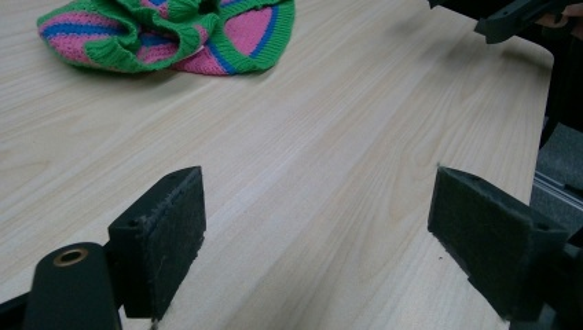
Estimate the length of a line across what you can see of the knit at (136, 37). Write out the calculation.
Actual size ≈ 18.8 cm
Edge pixels: (41, 37), (289, 37)
Apparent size = 289 - 41 = 248 px
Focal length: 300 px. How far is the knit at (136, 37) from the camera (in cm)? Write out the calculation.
Distance from the camera = focal length × actual size / apparent size = 300 × 18.8 / 248 = 22.7 cm
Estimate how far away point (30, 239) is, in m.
0.137
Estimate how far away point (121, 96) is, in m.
0.202
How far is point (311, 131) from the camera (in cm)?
20.9
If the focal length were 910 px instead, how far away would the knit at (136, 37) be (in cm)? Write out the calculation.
Distance from the camera = focal length × actual size / apparent size = 910 × 18.8 / 248 = 69.0 cm
